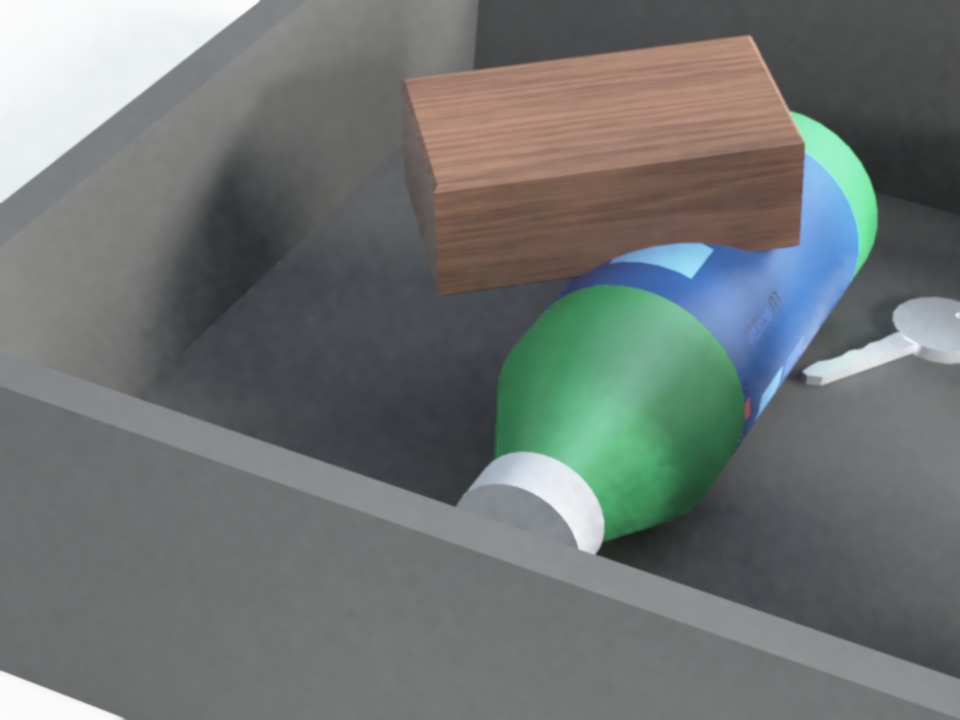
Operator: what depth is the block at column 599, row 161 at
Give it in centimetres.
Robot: approximately 59.5 centimeters
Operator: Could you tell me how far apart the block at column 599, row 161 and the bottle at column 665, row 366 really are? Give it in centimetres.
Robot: approximately 5.1 centimeters
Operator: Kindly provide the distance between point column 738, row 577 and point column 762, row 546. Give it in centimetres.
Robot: approximately 1.4 centimeters
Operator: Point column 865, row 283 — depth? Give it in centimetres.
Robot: approximately 70.7 centimeters
